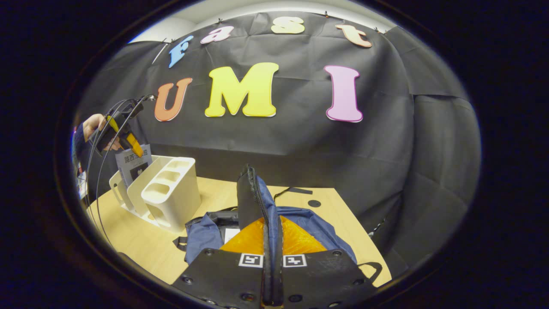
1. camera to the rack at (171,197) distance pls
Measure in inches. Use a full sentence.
The rack at (171,197) sits 10.7 in from the camera.
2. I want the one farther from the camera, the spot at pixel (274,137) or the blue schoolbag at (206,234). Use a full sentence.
Of the two, the spot at pixel (274,137) and the blue schoolbag at (206,234), the farther is the spot at pixel (274,137).
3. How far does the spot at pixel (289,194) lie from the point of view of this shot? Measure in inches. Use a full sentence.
The distance from the camera to the spot at pixel (289,194) is 24.2 in.
